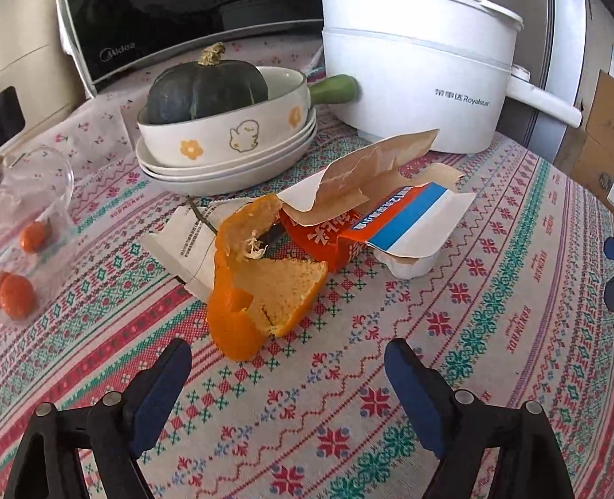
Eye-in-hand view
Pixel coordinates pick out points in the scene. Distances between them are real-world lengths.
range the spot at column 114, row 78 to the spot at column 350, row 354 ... 0.38 m
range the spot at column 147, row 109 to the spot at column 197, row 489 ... 0.25 m
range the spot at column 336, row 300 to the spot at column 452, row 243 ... 0.10 m
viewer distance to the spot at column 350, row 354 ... 0.13 m
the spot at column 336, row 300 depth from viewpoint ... 0.15 m
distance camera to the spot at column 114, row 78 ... 0.22 m
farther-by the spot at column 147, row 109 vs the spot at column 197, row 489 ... 0.08 m
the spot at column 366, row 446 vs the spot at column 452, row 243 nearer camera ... The spot at column 366, row 446
